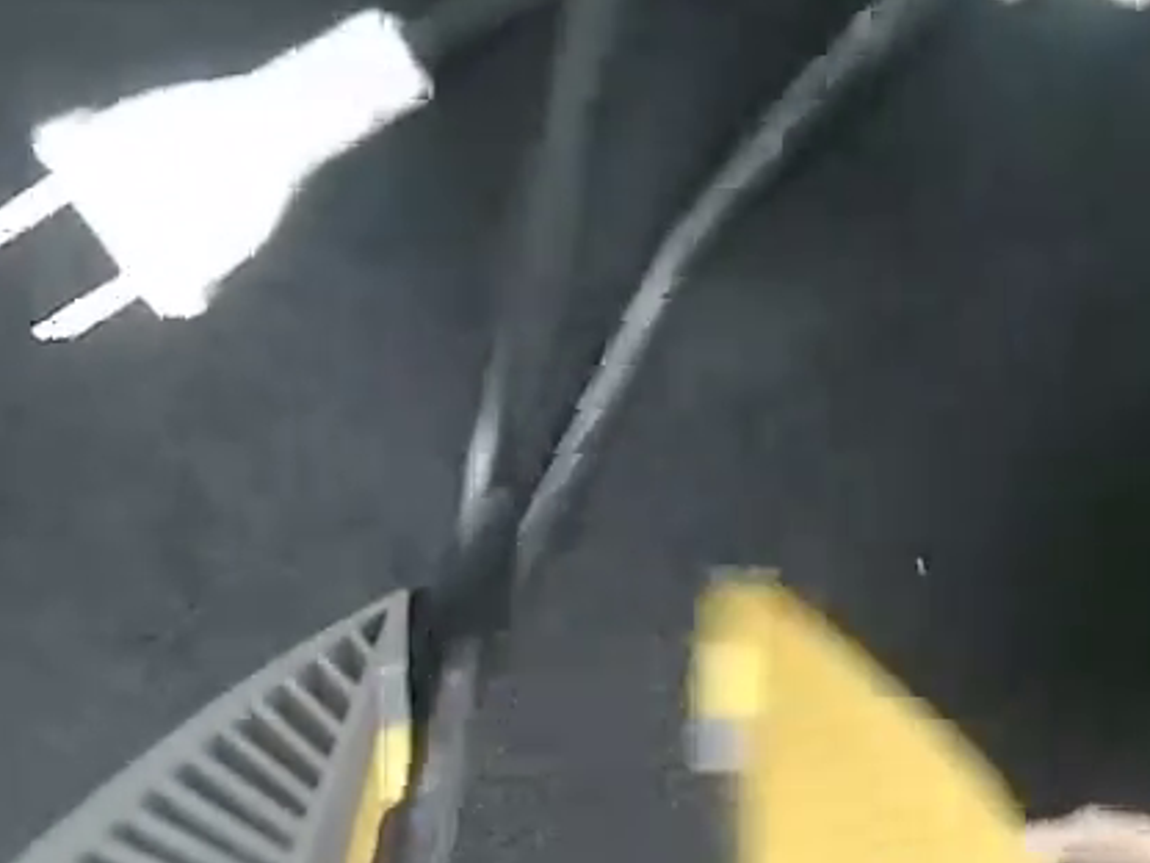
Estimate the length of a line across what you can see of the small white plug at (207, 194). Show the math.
True size ~ 2.2 cm
Edge pixels: (170, 87), (233, 270)
Apparent size = sqrt((233 - 170)**2 + (270 - 87)**2) = 194 px
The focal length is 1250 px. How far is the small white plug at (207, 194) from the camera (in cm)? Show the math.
Distance from the camera = focal length * true size / apparent size = 1250 * 2.2 / 194 = 14.2 cm
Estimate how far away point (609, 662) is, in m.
0.175
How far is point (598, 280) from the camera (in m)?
0.151
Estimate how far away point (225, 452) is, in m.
0.162
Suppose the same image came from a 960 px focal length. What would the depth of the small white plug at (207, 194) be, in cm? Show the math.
Distance from the camera = focal length * true size / apparent size = 960 * 2.2 / 194 = 10.9 cm
